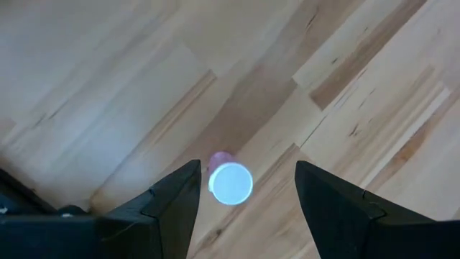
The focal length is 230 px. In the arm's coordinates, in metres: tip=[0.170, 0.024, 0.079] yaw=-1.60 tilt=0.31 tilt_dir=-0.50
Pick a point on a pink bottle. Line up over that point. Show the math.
Pink bottle: pixel (230, 182)
Going straight down, the gripper lands at: (225, 144)
Error right in the image ~ -0.003 m
Error up in the image ~ -0.020 m
Image right, in the arm's axes = (cos(yaw), sin(yaw)) = (cos(-1.60), sin(-1.60)) = (-0.029, -1.000)
Image up, in the arm's axes = (-sin(yaw), cos(yaw)) = (1.000, -0.029)
Move = error right * image right + error up * image up = -0.003 * (-0.029, -1.000) + (-0.020) * (1.000, -0.029) = (-0.020, 0.004) m
Goal = tip + move = (0.170, 0.024) + (-0.020, 0.004) = (0.150, 0.028) m
Distance to move = sqrt((-0.020)**2 + 0.004**2) = 0.02040 m
Lined up before moving (within 0.02 m)? 0.02040 >= 0.02, so no
